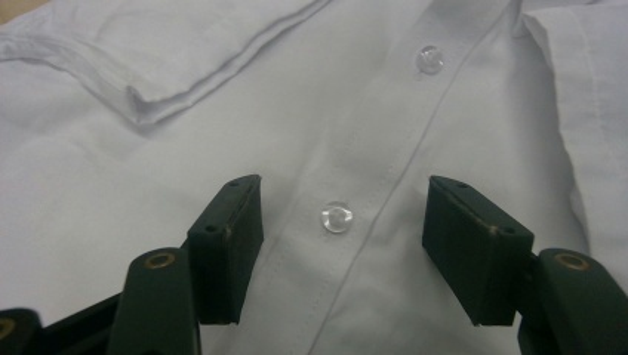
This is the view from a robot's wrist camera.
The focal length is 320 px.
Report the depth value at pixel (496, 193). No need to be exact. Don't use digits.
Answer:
Four inches
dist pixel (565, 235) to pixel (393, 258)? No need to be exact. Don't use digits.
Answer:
Two inches
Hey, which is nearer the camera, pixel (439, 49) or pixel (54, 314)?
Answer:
Pixel (54, 314)
